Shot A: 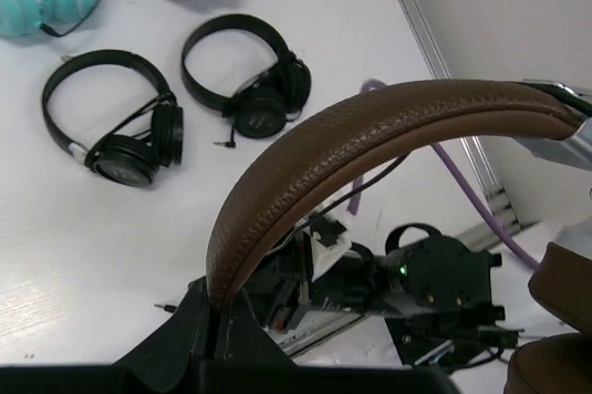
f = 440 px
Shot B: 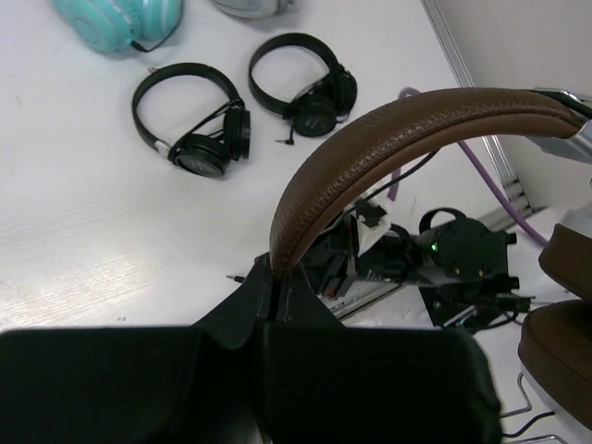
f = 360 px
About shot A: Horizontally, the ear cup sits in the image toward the left.
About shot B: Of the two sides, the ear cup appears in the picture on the left.
